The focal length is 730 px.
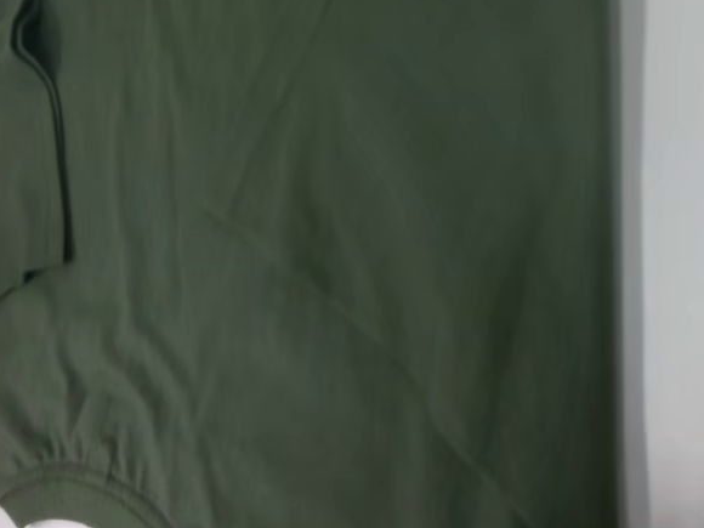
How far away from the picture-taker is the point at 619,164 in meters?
0.201

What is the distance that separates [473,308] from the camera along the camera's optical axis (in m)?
0.227

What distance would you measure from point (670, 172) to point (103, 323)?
0.270m

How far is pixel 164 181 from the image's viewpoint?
0.338 meters

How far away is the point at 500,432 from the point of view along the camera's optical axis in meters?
0.219

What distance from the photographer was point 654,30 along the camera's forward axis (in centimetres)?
19.8

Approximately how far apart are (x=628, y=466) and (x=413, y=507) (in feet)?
0.239

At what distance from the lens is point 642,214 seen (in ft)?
0.645

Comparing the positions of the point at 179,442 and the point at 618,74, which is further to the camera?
the point at 179,442

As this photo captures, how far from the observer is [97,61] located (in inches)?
15.13

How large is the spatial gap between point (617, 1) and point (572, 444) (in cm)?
12.3

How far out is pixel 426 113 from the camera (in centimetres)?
24.3

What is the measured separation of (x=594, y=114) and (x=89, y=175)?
0.884ft

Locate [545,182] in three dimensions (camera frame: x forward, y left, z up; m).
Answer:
(0.213, -0.056, 0.024)

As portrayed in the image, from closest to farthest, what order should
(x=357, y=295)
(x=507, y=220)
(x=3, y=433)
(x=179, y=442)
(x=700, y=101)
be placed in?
(x=700, y=101), (x=507, y=220), (x=357, y=295), (x=179, y=442), (x=3, y=433)

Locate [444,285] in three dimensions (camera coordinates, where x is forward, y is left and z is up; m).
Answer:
(0.234, -0.030, -0.007)

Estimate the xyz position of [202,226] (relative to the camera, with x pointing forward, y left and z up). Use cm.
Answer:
(31.9, 6.5, 1.6)

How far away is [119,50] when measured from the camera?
1.215 feet

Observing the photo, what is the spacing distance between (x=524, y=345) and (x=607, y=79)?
78 millimetres

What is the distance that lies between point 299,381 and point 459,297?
0.076 m

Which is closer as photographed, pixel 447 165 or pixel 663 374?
pixel 663 374

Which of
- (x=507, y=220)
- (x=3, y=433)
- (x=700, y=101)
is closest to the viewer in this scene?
(x=700, y=101)

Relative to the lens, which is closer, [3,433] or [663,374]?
[663,374]
